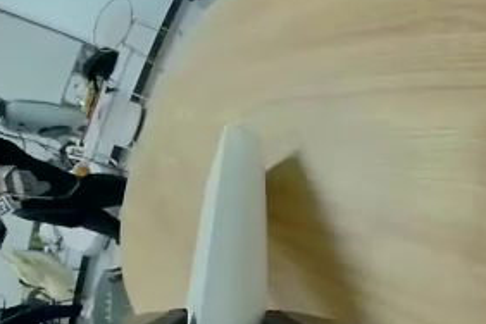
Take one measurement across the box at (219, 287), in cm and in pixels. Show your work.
Actual size: about 3.1 cm
Edges: (190, 286), (266, 291)
Size in the image = sqrt((266 - 190)^2 + (291 - 286)^2) = 76 px
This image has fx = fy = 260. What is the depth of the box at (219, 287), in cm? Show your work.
Distance from the camera = focal length * actual size / size in the image = 260 * 3.1 / 76 = 10.6 cm
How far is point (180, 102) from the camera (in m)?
0.366
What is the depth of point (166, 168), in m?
0.346
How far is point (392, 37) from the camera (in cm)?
12.4
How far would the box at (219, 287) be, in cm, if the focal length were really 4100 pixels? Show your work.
Distance from the camera = focal length * actual size / size in the image = 4100 * 3.1 / 76 = 167.2 cm
